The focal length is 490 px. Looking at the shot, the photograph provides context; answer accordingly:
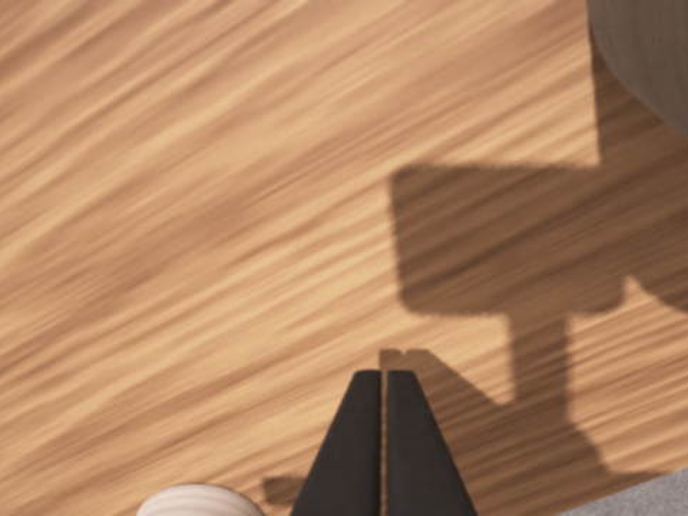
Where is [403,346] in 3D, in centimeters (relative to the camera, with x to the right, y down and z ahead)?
(1.5, 2.2, 12.3)

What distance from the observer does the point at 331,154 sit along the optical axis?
102mm

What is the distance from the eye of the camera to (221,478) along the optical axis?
0.147 m

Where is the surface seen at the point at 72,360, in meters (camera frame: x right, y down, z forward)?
(-0.066, 0.025, 0.129)

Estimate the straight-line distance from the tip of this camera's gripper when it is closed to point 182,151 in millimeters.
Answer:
63

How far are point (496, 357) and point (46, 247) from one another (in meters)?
0.108

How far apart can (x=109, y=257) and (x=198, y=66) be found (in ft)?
0.156

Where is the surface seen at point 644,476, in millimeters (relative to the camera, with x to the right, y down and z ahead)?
(91, 66, 141)

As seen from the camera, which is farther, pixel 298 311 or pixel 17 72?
pixel 298 311

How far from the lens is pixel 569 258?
0.110m

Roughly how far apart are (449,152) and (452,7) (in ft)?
0.087

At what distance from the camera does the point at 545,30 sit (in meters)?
0.089

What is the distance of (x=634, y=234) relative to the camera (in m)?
0.106

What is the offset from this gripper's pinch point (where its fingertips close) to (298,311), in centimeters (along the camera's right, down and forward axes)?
(-1.9, -1.4, 1.5)

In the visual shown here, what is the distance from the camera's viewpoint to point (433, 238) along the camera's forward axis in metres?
0.109

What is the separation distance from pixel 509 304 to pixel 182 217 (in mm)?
77

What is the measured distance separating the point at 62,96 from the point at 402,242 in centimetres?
7.3

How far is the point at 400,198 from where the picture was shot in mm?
105

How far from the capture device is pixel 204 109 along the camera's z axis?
99mm

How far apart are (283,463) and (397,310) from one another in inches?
2.38

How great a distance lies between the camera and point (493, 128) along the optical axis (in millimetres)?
97
